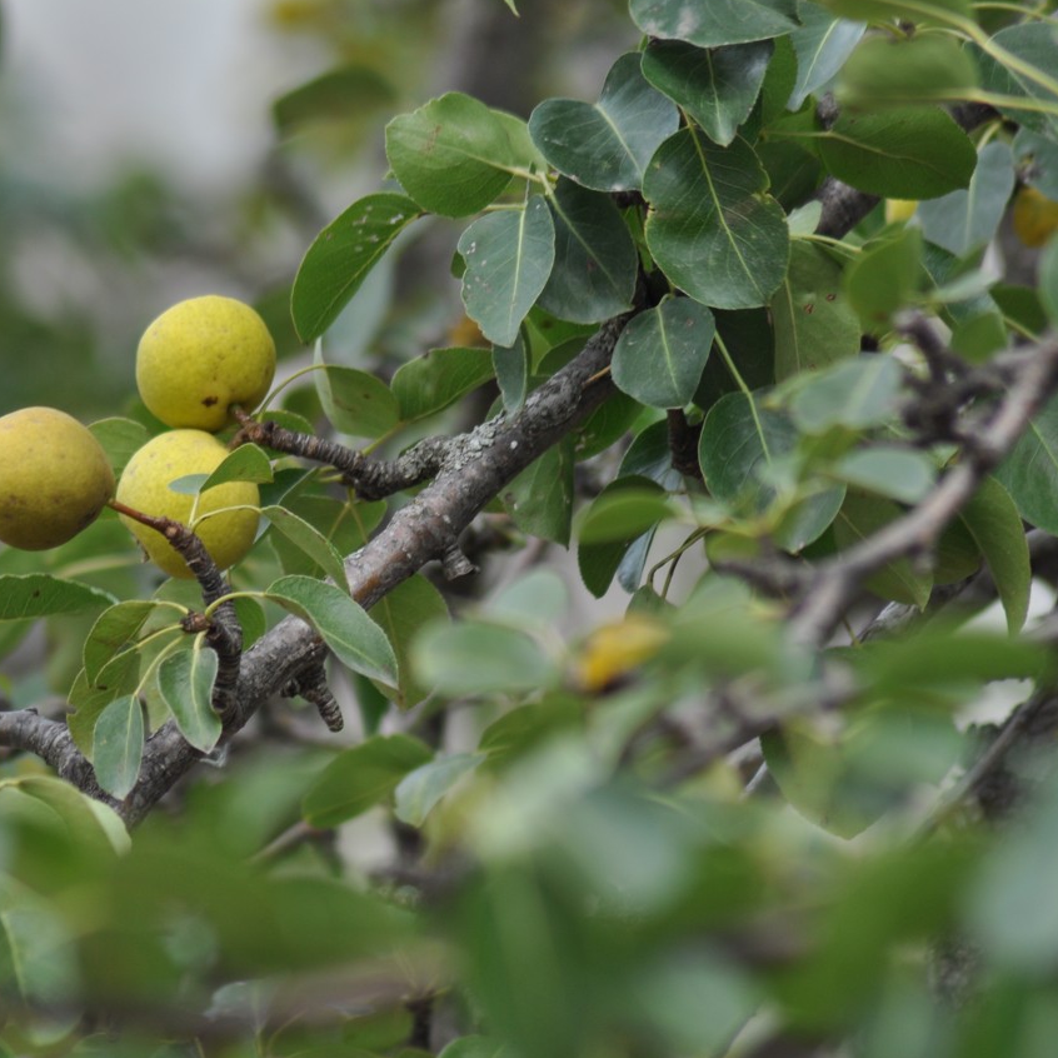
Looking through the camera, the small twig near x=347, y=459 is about 0.48 metres away.
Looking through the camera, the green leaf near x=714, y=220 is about 0.44 metres away.
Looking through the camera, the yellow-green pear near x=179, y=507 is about 0.47 metres away.
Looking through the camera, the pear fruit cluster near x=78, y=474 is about 0.45 metres away.
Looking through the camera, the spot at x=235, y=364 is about 0.48 metres away.
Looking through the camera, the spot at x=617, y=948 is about 0.32 metres away.
